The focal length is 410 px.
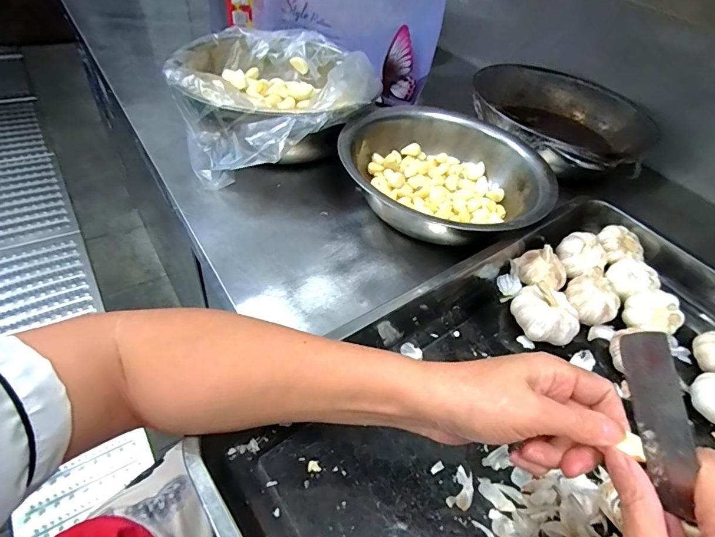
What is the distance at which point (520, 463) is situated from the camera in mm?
262

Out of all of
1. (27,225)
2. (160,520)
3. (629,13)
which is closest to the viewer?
(160,520)

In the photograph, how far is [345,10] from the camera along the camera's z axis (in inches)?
27.86

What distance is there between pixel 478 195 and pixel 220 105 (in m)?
0.369

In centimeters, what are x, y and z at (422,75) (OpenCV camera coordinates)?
(12.2, -36.0, 76.8)

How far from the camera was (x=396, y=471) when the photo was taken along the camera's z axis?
0.336 metres

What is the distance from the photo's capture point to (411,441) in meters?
0.355

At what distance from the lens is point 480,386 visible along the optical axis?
246mm

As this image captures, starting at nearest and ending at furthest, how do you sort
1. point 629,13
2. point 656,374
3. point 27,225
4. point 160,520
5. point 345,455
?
point 656,374
point 345,455
point 160,520
point 629,13
point 27,225

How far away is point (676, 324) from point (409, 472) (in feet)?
1.123

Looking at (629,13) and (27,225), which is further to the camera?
(27,225)

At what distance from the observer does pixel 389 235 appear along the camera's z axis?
0.544m

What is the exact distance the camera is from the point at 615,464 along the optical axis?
0.764 ft

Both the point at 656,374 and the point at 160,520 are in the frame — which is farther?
the point at 160,520

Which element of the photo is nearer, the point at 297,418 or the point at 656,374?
the point at 656,374

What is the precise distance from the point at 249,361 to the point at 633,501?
235mm

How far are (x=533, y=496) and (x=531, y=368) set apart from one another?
148 millimetres

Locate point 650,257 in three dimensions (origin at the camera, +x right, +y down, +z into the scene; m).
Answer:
(0.395, -0.015, 0.544)

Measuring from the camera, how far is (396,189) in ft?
1.842

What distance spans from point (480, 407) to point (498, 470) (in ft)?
0.485

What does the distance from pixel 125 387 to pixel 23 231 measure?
80.37 inches

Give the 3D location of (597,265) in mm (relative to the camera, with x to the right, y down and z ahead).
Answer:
(292, -3, 492)

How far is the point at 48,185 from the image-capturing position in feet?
6.617
